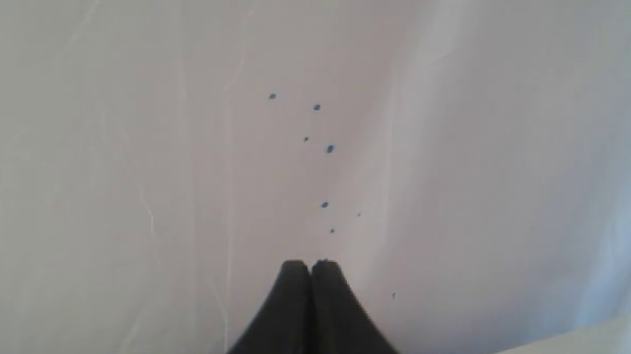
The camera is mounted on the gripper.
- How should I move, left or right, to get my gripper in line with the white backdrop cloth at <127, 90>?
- left
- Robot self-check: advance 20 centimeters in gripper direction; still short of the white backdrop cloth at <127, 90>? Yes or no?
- yes
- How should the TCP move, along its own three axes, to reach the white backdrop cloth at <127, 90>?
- left 16.9 centimeters, down 3.8 centimeters, forward 38.2 centimeters
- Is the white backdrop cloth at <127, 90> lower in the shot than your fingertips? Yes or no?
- no
